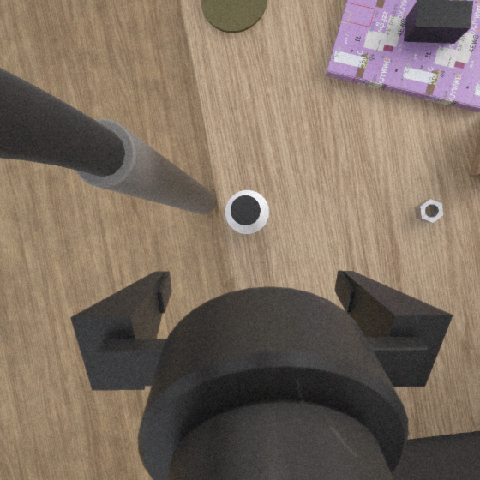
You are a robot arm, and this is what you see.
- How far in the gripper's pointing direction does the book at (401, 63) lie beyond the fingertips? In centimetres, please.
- Around 29 cm.
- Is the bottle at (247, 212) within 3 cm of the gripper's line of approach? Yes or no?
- Yes.
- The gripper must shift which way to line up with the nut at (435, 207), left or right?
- Right.
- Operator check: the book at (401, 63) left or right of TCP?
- Right.
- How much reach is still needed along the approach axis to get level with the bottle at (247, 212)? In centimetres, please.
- Around 15 cm.
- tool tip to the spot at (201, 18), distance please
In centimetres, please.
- Around 40 cm.
